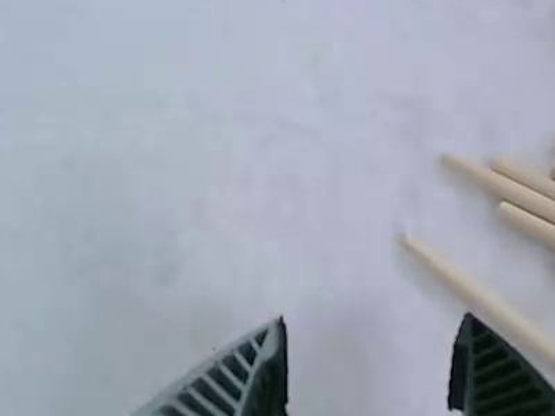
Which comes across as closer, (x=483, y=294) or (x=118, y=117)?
(x=483, y=294)

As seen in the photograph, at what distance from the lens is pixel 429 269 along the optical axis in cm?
15.4

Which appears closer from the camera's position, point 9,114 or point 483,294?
point 483,294

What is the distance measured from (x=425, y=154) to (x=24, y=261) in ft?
0.381

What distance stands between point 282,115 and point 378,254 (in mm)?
49

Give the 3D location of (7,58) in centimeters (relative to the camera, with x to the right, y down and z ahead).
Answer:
(-8.7, -4.8, 21.0)

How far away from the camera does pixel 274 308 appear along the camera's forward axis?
16.1 cm

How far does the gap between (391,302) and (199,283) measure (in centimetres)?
5.1

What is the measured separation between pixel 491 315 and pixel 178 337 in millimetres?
79

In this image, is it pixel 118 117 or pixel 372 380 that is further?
pixel 118 117

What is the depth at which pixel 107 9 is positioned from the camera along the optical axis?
20.6cm

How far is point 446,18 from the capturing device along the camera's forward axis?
0.174 m

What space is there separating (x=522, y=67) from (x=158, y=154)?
0.103 m

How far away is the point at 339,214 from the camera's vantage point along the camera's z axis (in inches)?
6.46

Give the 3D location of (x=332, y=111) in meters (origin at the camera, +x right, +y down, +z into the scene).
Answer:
(0.015, -0.027, 0.174)

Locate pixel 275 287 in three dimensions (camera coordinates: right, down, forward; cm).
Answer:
(-0.1, 2.1, 16.2)

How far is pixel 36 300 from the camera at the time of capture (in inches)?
7.04

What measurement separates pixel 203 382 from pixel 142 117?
0.332ft

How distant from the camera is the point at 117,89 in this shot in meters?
0.195

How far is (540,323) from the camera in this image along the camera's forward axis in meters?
0.143

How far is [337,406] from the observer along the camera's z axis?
149 mm
